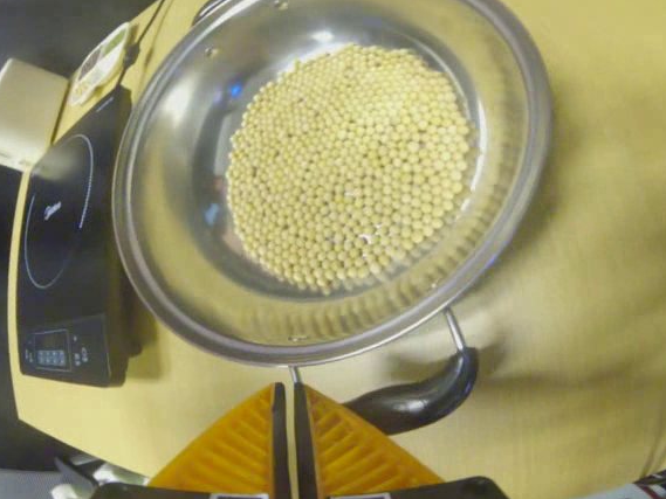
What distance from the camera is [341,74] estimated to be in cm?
24.4

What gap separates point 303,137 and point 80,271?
24.8 cm

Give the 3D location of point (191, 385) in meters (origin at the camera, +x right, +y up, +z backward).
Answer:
(-0.114, -0.129, -0.276)

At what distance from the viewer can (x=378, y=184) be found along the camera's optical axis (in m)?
0.228

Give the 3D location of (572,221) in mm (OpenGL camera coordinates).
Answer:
(131, 16, -173)

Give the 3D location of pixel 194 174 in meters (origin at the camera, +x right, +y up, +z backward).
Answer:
(-0.105, 0.065, -0.269)

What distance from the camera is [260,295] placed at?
0.226m

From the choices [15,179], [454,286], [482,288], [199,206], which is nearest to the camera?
[454,286]

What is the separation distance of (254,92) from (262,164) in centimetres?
7.1

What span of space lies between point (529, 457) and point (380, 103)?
0.861ft

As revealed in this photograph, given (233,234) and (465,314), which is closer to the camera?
(465,314)

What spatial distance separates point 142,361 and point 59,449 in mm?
813

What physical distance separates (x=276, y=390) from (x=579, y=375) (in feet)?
0.507

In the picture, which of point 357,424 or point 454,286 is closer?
point 357,424

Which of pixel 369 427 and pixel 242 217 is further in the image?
pixel 242 217

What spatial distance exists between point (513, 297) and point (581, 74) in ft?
0.547

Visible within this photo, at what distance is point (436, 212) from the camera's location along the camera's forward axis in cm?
21.0

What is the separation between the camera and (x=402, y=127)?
8.79 inches

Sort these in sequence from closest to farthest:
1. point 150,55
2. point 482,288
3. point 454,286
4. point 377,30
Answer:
point 454,286, point 482,288, point 377,30, point 150,55

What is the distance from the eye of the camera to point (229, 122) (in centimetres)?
27.2

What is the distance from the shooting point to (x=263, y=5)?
0.218 meters

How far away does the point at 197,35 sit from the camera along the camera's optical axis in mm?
226

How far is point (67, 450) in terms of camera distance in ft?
2.111
